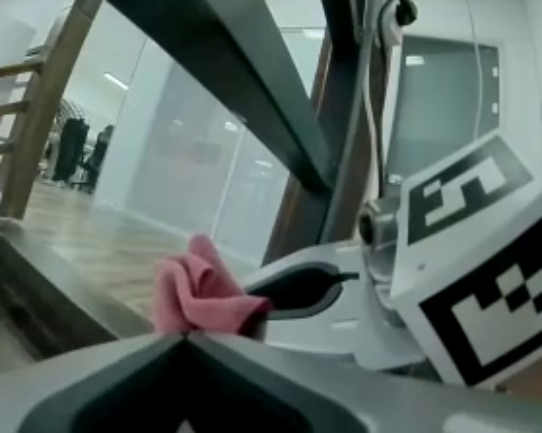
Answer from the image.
Between the spot at pixel (x=59, y=253) and the spot at pixel (x=212, y=119), the greater distance from the camera belongs to the spot at pixel (x=212, y=119).
Judging by eye, the spot at pixel (x=49, y=90) is 99 cm from the camera.
From the viewpoint of this photo, the spot at pixel (x=251, y=249) is 254 cm away.
Seen from the camera, the spot at pixel (x=123, y=284) lies at a depth of 88 cm.
The photo places the spot at pixel (x=294, y=49) at a depth of 258 cm.
